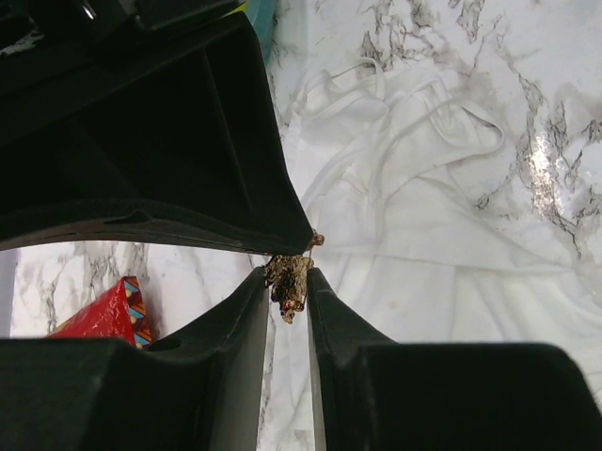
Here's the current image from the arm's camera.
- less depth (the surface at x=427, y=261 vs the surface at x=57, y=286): The surface at x=427, y=261.
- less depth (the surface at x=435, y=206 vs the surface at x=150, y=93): The surface at x=150, y=93.
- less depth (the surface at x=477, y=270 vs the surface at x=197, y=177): The surface at x=197, y=177.
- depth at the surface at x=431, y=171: 323 mm.
